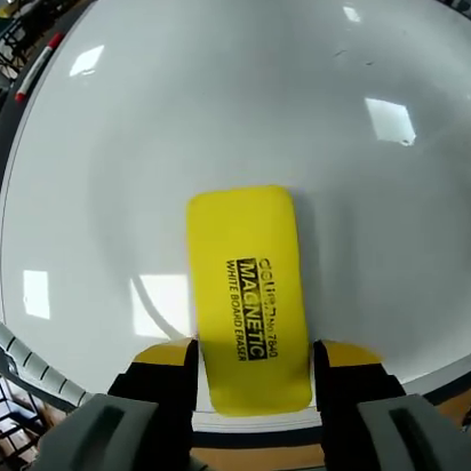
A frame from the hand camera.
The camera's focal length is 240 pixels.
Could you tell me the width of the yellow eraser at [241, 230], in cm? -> approximately 4.2 cm
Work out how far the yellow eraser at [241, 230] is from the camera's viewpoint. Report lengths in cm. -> approximately 9.6 cm
